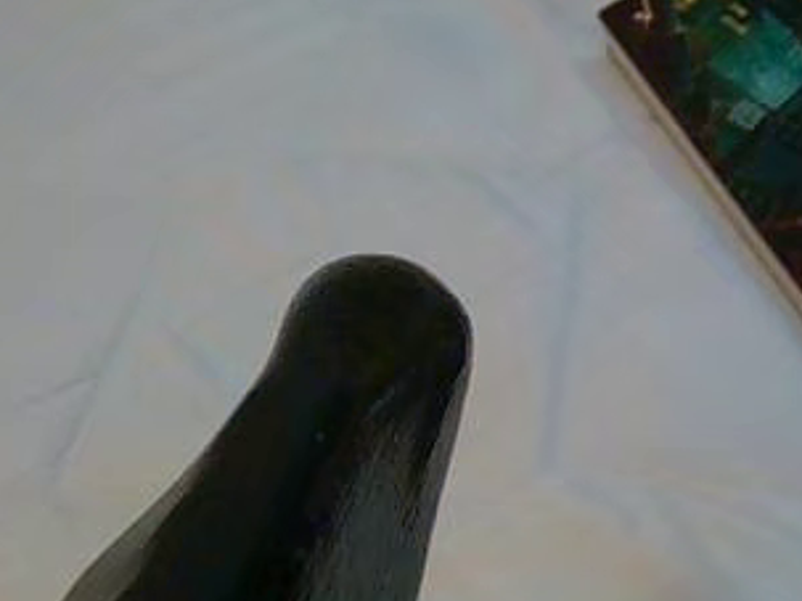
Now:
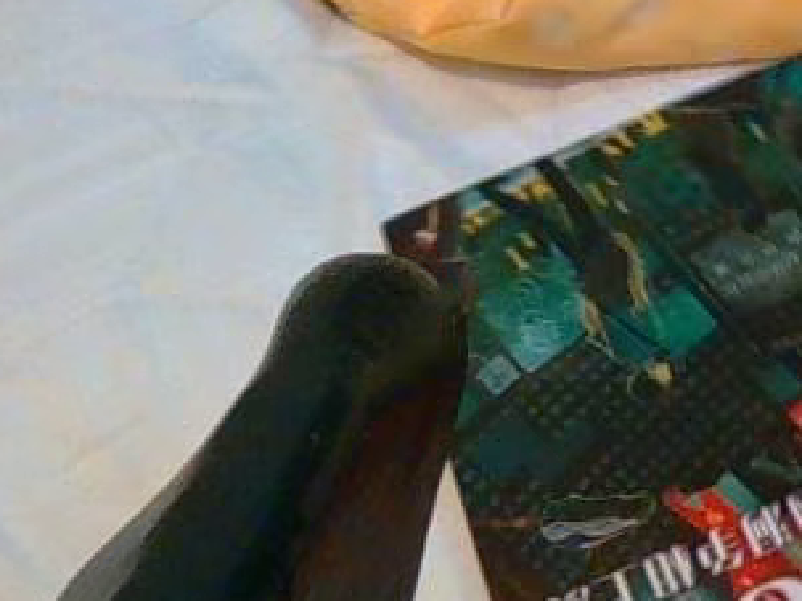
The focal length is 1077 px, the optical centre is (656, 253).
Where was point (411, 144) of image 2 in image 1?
[555, 16]
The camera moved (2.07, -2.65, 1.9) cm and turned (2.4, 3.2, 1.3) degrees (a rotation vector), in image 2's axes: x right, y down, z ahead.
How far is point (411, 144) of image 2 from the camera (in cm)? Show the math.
In image 1: (555, 16)
Lens distortion: small
Corrected for the turn = (555, 16) rotated by (-2.4, -3.2, -1.3) degrees = (490, 64)
Parallax in y = 64 - 144 = -80 px
Pixels from centre = 64 - 253 = -189 px
Depth = (focal length * move down - pixels from centre * move ahead) / parallax = (1077 * (-2.65) - (-189) * 1.9) / (-80) = (-2854.05 - (-359.1)) / (-80) = -2494.95 / (-80) = 31.2 cm
